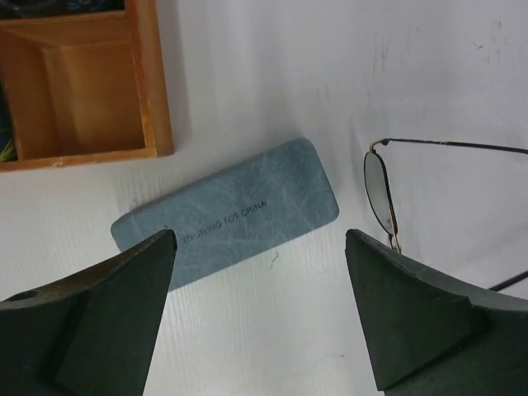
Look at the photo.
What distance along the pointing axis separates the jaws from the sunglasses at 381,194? 89 millimeters
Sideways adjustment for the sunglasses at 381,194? 99 millimeters to the right
